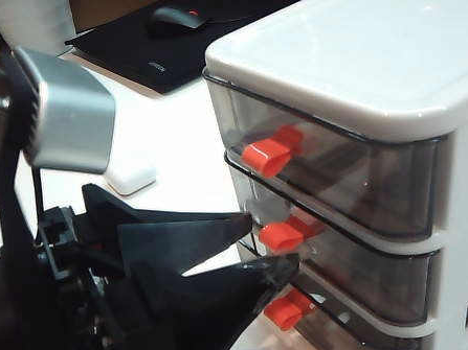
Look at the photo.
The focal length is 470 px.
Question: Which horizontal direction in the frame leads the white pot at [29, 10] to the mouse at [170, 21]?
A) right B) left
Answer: A) right

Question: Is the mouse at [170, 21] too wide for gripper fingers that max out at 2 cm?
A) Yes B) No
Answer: A) Yes

